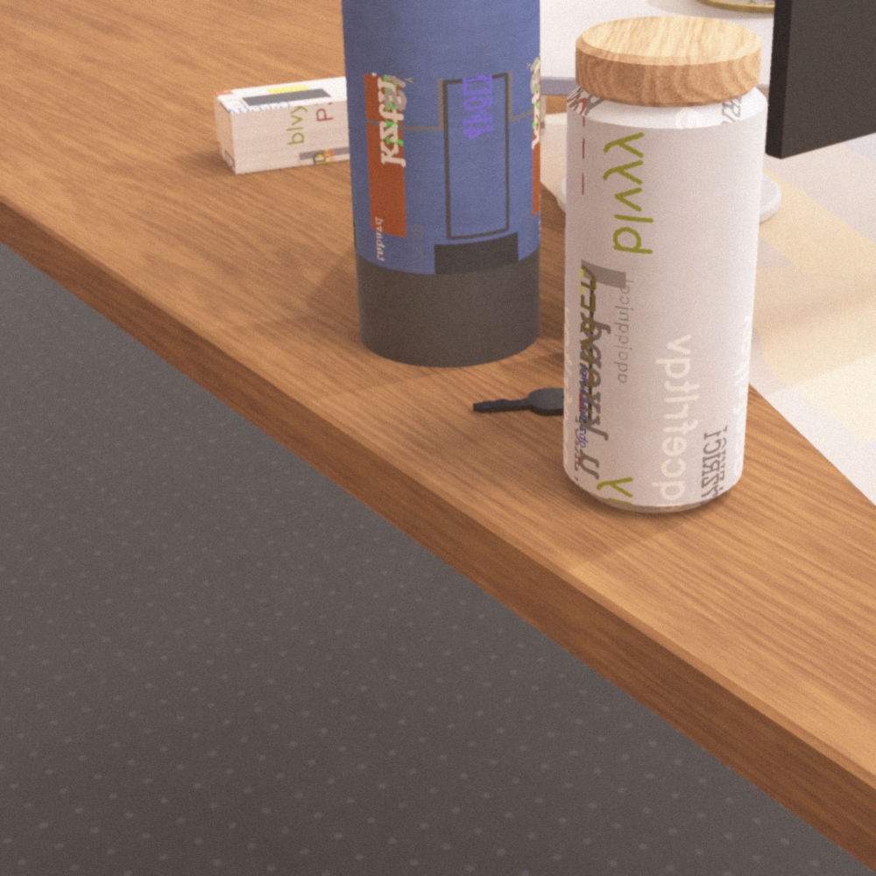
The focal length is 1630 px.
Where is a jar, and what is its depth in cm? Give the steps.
Pixel: (660, 258)
Opposite edges: (660, 513), (668, 16)
Size in pixels = √((668 - 660)² + (513 - 16)²) = 497 px
Real size ≈ 15.9 cm
Depth = focal length · real size / size in pixels = 1630 · 15.9 / 497 = 52.1 cm
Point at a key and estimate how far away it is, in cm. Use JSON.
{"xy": [534, 403], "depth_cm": 61.2}
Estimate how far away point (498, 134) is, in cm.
61.3
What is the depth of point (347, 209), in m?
0.82
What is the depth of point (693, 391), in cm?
51.7
